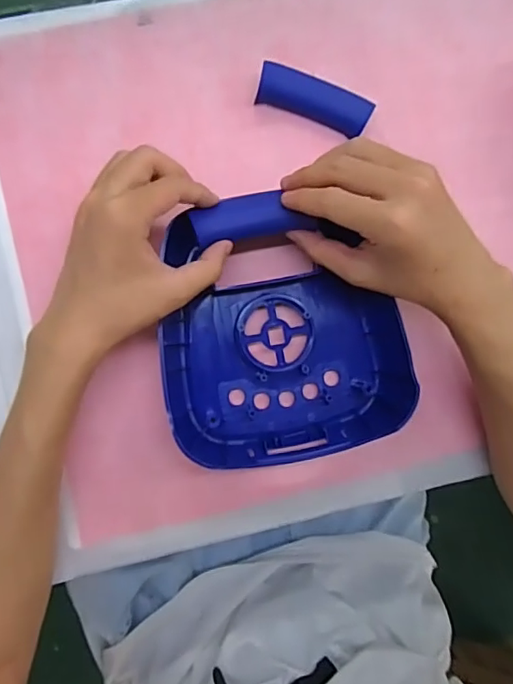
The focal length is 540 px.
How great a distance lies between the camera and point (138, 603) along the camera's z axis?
508 millimetres

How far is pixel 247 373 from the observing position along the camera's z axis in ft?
1.28

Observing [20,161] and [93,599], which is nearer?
[20,161]

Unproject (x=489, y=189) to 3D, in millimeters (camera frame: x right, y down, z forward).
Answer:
(179, -118, 421)

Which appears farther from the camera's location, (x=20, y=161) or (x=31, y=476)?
(x=20, y=161)

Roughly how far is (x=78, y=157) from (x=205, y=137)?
95 mm

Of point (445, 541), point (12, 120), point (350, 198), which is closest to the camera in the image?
point (350, 198)

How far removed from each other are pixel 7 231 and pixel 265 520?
287 millimetres

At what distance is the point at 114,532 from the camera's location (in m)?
0.38

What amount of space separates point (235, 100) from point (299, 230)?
4.57 inches

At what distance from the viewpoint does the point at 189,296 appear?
333mm

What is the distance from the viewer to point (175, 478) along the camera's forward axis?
38.8 centimetres

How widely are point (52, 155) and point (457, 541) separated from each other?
46.02 inches

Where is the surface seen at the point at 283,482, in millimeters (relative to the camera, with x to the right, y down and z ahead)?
(20, 104, 408)

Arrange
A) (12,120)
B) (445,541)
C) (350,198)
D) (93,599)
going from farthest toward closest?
(445,541)
(93,599)
(12,120)
(350,198)

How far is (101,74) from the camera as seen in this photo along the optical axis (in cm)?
38.1

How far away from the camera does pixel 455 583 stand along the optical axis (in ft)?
3.95

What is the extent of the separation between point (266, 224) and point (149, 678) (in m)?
0.42

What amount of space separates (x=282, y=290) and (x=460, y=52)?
0.23m

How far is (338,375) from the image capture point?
402 mm

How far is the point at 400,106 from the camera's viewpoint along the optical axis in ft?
1.34

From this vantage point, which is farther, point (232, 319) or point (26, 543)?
point (232, 319)

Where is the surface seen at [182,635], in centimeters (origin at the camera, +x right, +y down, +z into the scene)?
(-6.9, 27.0, 50.3)
